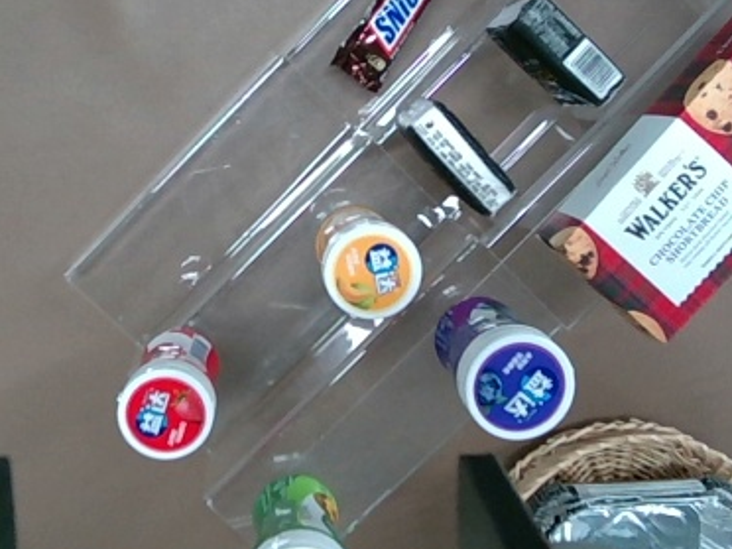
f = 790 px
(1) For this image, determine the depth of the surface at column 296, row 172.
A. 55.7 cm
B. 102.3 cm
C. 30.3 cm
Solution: A
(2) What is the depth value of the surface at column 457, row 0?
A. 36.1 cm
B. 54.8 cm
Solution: B
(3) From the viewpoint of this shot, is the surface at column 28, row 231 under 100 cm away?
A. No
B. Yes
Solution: B
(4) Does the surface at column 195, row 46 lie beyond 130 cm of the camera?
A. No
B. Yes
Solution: A
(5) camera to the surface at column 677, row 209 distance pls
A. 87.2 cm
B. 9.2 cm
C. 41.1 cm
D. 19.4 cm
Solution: C
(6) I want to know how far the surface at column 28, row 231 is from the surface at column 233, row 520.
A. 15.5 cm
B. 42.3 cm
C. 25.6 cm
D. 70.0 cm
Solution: C
